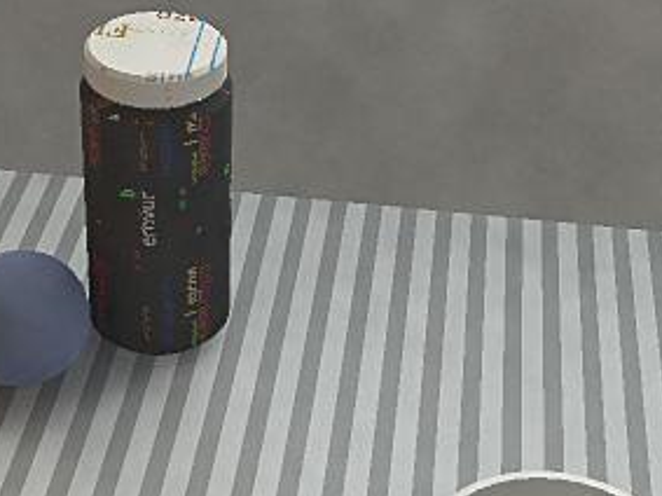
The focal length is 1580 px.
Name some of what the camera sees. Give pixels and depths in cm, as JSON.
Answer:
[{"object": "ball", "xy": [19, 317], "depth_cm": 65.1}, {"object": "jar", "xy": [157, 181], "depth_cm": 64.4}]

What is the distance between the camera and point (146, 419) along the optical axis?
26.50 inches

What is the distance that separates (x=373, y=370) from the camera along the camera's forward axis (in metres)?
0.70

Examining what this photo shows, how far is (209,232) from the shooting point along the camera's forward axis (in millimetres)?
672

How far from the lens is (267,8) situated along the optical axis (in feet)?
3.15
